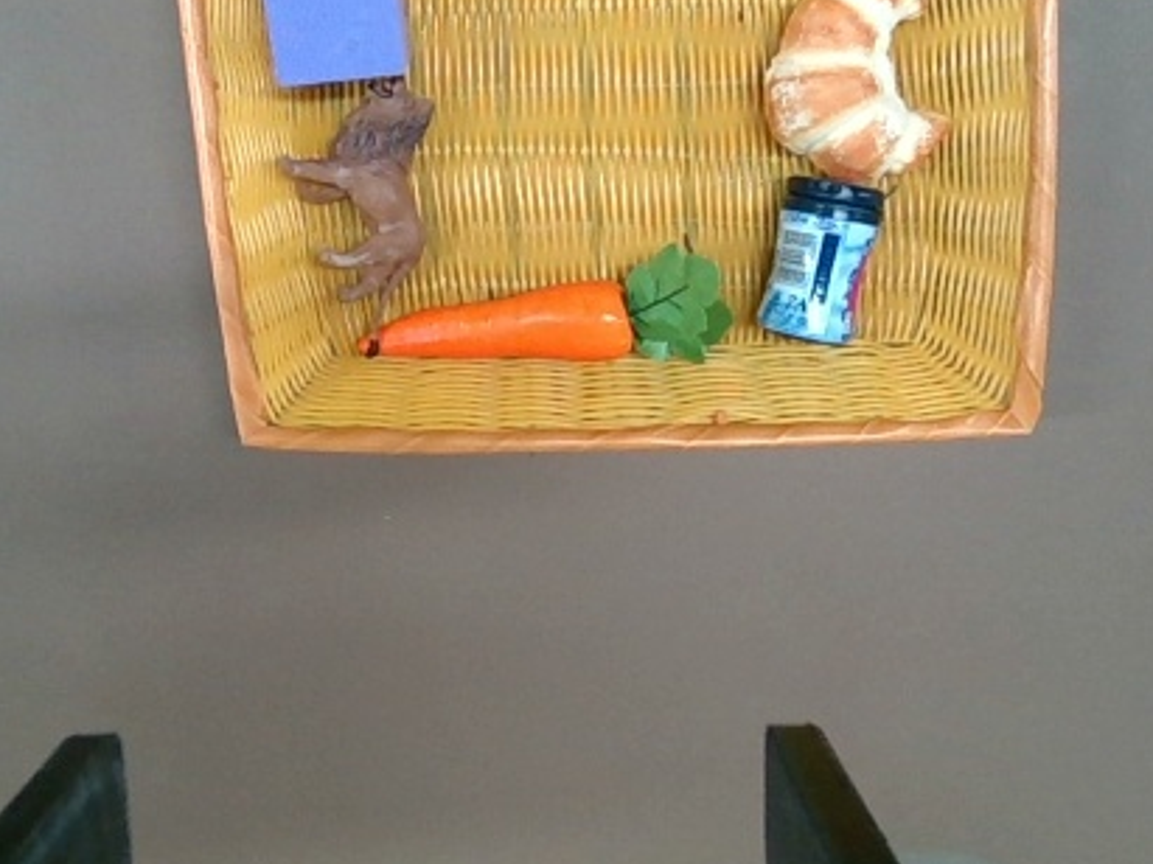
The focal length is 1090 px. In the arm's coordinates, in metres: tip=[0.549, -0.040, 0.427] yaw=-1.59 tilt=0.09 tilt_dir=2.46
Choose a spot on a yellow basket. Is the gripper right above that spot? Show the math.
Yellow basket: pixel (208, 180)
Spot straight below the gripper: (538, 320)
Gap right in the picture ~ -0.151 m
Gap up in the picture ~ 0.072 m
Picture right, in the arm's axes = (cos(yaw), sin(yaw)) = (cos(-1.59), sin(-1.59)) = (-0.019, -1.000)
Picture up, in the arm's axes = (-sin(yaw), cos(yaw)) = (1.000, -0.019)
Move = gap right * picture right + gap up * picture up = -0.151 * (-0.019, -1.000) + 0.072 * (1.000, -0.019) = (0.075, 0.150) m
New position = tip + move = (0.549, -0.040) + (0.075, 0.150) = (0.624, 0.110) m
Distance to move = sqrt(0.075**2 + 0.150**2) = 0.168 m
Lined up (within 0.02 m)? 0.168 >= 0.02, so no
